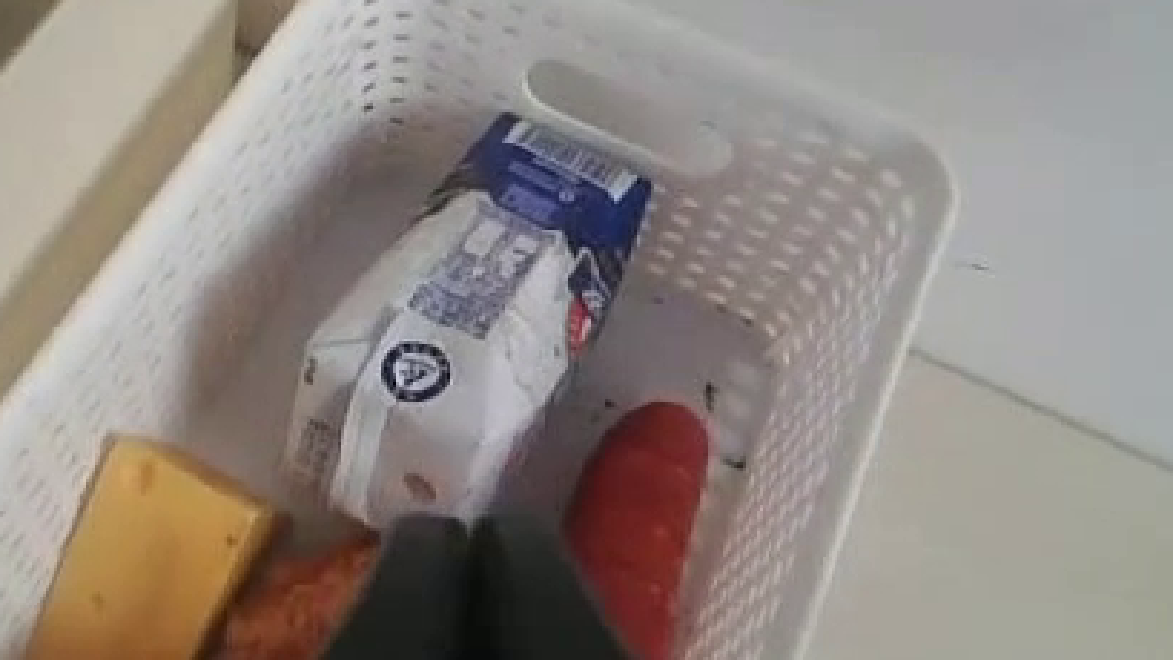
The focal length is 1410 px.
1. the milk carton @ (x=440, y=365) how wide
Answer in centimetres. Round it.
Roughly 5cm.
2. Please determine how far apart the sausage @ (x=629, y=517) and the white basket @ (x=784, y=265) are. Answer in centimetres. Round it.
~8cm
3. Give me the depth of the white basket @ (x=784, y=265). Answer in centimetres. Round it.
It's about 35cm away.
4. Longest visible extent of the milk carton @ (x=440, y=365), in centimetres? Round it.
Probably 10cm.
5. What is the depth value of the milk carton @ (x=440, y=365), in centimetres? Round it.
28cm from the camera.
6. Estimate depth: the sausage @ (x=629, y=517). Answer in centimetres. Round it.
Approximately 31cm.
